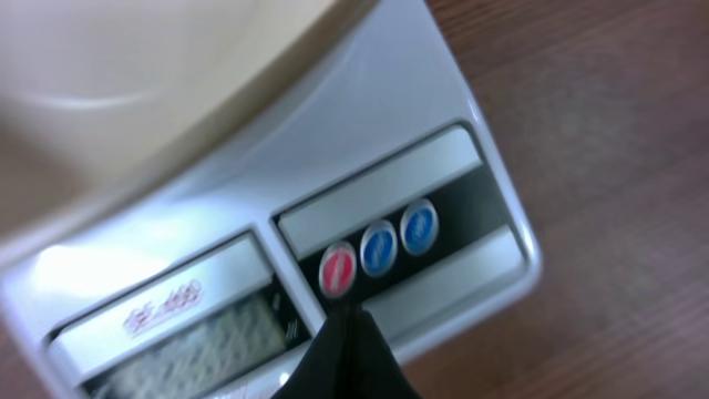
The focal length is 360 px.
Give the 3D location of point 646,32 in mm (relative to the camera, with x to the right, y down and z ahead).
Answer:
(117, -68, 143)

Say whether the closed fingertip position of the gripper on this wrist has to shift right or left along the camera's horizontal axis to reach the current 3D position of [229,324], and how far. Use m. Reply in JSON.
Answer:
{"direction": "left", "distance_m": 0.037}

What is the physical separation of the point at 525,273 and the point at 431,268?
3.3 centimetres

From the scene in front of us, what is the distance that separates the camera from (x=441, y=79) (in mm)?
112

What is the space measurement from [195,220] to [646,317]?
0.562ft

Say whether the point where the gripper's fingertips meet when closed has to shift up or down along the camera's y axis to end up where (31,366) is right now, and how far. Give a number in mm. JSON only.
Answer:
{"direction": "down", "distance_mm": 23}

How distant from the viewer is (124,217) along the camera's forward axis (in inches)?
4.06

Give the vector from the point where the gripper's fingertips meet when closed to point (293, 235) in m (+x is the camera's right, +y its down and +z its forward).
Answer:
(-0.018, -0.023, 0.014)

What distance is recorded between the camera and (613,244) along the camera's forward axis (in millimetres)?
140

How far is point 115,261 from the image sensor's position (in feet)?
0.339

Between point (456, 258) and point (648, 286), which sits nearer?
point (456, 258)

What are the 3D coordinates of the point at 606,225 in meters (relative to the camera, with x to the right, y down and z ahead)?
(0.099, 0.010, 0.140)

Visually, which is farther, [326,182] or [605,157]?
[605,157]

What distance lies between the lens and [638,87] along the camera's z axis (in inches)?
5.61

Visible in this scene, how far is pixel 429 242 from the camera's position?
115 millimetres

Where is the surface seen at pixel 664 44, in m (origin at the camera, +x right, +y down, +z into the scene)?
(0.125, -0.063, 0.144)

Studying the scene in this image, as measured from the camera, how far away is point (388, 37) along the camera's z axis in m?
0.111

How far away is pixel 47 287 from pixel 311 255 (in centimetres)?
7.6

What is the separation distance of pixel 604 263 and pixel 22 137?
0.628ft

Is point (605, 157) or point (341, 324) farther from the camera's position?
point (605, 157)

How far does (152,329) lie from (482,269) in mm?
104

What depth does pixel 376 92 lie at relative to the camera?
0.110m

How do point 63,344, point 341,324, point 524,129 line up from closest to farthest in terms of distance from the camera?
point 341,324, point 63,344, point 524,129

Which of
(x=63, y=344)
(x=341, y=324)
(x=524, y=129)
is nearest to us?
(x=341, y=324)

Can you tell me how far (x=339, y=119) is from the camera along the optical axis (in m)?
0.109

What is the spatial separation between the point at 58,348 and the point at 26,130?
0.062 meters

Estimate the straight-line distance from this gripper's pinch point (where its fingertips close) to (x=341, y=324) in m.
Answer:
0.014
